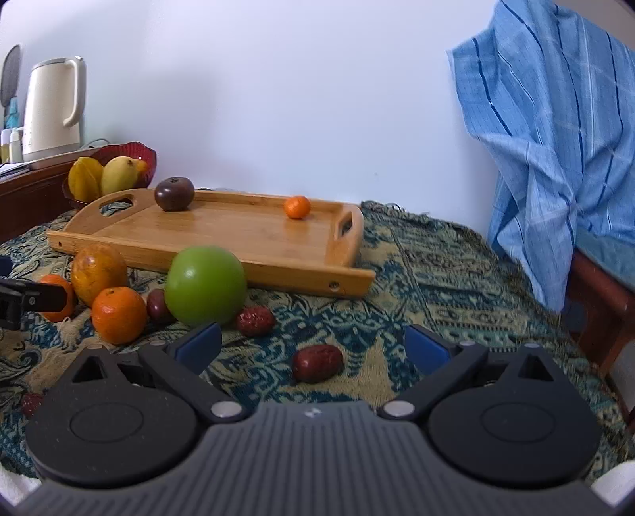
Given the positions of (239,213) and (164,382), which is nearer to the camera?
(164,382)

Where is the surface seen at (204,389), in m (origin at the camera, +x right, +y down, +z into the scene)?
(-0.027, 0.033, 0.064)

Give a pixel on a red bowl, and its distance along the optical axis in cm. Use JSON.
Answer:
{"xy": [148, 157], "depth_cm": 53.7}

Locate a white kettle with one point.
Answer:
[53,110]

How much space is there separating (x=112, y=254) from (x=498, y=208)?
26.66 inches

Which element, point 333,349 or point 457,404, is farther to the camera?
point 333,349

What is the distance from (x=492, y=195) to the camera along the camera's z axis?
2.030ft

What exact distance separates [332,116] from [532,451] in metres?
0.67

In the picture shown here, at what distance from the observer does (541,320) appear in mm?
239

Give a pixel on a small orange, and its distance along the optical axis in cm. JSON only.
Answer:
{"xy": [297, 206], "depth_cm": 40.1}

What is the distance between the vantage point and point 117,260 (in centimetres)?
19.8

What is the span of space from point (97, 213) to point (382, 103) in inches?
23.03

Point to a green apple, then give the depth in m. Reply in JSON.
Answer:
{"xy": [204, 285], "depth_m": 0.175}

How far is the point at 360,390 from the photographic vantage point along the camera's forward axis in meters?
0.16

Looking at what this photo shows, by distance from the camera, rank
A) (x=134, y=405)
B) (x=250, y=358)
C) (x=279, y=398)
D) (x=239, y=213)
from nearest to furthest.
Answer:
1. (x=134, y=405)
2. (x=279, y=398)
3. (x=250, y=358)
4. (x=239, y=213)

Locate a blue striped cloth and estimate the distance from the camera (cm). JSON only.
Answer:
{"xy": [548, 138], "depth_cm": 36.6}

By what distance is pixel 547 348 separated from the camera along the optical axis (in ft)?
0.65

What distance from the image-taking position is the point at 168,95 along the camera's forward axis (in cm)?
61.6

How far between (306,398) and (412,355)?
0.07 m

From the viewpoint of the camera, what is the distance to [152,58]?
0.58 m

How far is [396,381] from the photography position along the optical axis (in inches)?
6.48

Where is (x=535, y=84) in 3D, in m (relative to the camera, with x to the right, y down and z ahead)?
(0.419, -0.321, 0.372)

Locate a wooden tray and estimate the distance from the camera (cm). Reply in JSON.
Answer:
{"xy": [245, 237], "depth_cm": 33.3}
